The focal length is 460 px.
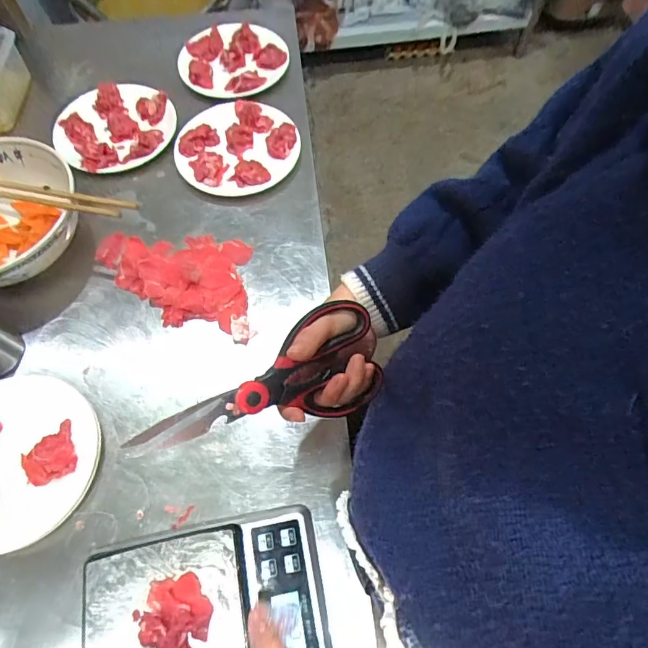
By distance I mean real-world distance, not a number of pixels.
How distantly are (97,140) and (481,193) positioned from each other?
23.99 inches

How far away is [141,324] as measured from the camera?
0.569 metres

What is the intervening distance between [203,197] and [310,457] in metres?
0.389

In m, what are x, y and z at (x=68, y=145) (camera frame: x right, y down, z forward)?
(-0.383, -0.267, 0.693)

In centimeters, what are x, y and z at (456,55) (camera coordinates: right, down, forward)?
(56.4, -114.8, 197.8)

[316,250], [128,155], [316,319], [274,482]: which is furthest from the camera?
[128,155]

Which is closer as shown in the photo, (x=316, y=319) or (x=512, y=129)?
(x=316, y=319)

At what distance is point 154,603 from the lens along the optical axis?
389 mm

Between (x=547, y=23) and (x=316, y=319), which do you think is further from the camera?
(x=547, y=23)

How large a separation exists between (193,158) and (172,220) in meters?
0.108

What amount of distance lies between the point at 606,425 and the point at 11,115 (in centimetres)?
91.5

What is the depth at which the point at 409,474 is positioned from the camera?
269mm

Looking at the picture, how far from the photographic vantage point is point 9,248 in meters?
0.595

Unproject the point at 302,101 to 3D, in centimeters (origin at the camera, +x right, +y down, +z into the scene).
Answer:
(-3.7, -37.4, 77.7)

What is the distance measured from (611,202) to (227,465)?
16.58 inches

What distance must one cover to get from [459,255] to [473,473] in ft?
0.665

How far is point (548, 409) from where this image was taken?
7.01 inches

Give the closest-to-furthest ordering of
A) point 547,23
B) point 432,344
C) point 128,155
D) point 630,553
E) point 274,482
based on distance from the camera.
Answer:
point 630,553, point 432,344, point 274,482, point 128,155, point 547,23

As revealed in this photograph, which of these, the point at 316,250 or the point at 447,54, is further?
the point at 447,54

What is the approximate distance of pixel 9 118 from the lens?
29.12 inches

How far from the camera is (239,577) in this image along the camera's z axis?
40.6 centimetres

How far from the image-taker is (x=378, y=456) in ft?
1.019

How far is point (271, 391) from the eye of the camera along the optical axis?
1.138ft
